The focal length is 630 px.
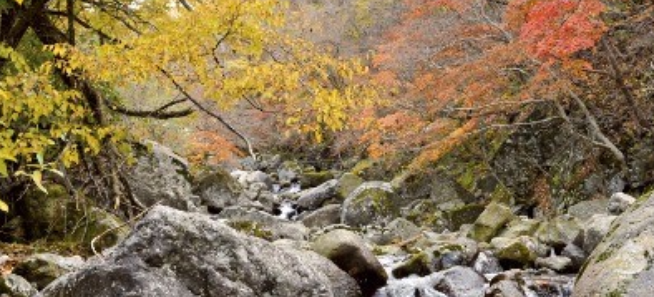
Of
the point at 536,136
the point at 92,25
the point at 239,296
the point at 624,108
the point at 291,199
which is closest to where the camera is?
the point at 239,296

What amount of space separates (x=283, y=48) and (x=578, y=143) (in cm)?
1105

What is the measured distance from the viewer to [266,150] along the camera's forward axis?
35319 mm

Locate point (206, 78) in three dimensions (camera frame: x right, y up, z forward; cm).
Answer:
(-136, 80, 741)

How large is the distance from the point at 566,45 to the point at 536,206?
20.2ft

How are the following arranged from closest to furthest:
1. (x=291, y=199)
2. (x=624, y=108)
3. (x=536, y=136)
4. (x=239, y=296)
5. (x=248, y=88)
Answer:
(x=239, y=296), (x=248, y=88), (x=624, y=108), (x=536, y=136), (x=291, y=199)

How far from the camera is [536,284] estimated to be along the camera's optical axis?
9.35m

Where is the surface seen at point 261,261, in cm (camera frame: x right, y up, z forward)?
(-57, -101, 565)

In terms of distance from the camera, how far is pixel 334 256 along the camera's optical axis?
984 centimetres

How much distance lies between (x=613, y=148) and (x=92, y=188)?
11.1 metres

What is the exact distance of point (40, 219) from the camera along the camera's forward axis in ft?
39.3

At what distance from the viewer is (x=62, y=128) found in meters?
6.83

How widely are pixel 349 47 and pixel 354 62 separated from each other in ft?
60.8

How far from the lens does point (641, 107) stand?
14.5 metres

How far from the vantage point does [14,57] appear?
864 centimetres

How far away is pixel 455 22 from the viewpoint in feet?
56.6

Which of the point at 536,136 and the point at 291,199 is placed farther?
the point at 291,199

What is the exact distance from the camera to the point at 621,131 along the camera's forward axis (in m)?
15.3

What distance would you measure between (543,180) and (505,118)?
82.9 inches

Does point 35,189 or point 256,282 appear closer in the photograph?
point 256,282

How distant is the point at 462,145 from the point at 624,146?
5699 millimetres

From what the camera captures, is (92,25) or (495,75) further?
(495,75)

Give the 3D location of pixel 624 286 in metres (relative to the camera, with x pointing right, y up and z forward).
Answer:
(2.91, -1.34, 5.82)
